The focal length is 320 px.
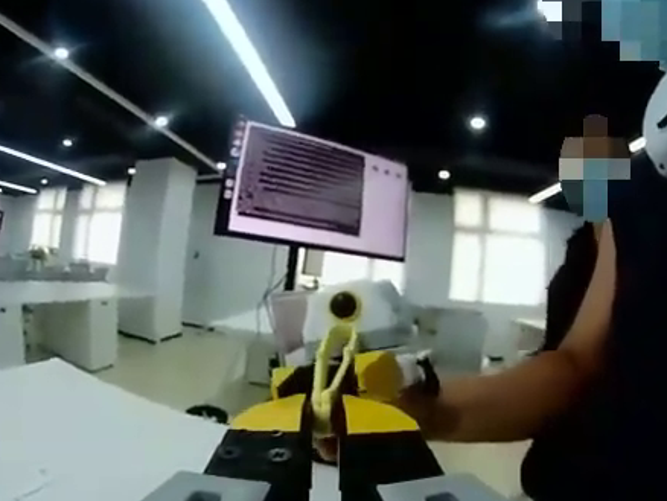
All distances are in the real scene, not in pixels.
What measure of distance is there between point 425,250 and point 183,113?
143.10 inches

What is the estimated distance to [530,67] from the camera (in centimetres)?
200.7

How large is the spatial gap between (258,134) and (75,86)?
325.2 centimetres

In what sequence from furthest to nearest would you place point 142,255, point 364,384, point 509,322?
point 509,322 > point 142,255 > point 364,384

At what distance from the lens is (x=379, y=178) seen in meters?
1.022

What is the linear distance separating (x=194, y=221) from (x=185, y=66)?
2907 mm

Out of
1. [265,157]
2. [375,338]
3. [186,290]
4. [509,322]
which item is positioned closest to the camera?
[375,338]

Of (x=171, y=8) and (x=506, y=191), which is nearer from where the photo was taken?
(x=171, y=8)

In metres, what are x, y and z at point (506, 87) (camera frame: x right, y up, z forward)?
(1.594, 1.494, 2.367)

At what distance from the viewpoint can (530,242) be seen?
4.314 meters

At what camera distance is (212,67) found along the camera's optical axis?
7.819ft

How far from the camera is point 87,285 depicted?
3.007m

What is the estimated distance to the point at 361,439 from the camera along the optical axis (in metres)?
0.078

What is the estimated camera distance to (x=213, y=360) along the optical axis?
350.9 cm

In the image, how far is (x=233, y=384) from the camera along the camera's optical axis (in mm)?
2862

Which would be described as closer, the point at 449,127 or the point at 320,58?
the point at 320,58

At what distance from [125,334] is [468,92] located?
5064mm

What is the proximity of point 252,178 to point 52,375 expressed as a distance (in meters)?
0.969

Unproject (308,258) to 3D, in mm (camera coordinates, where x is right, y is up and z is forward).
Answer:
(-135, -41, 1737)

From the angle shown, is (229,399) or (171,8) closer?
(171,8)

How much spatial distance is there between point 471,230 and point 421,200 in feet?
2.863

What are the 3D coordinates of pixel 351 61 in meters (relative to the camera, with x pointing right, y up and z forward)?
(0.165, 1.588, 2.380)

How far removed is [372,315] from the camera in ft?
0.842
